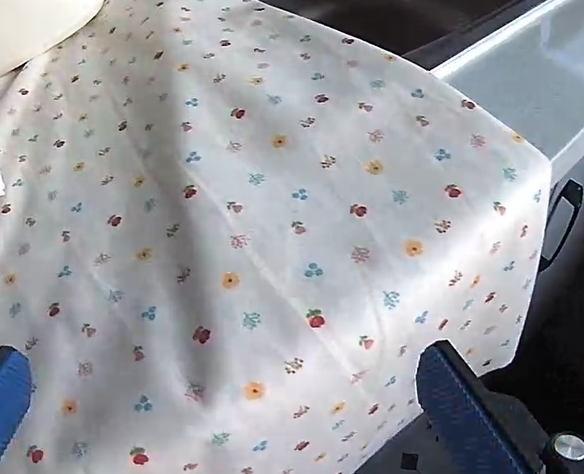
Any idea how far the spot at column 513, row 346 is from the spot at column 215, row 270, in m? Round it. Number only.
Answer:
0.24
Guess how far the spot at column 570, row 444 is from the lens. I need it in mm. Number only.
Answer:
72
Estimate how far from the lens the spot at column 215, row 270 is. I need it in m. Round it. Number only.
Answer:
0.21
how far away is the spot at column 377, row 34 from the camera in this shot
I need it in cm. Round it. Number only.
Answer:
56
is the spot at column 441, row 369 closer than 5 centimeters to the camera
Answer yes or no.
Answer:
no
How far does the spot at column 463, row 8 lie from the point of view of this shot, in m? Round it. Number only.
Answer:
0.51
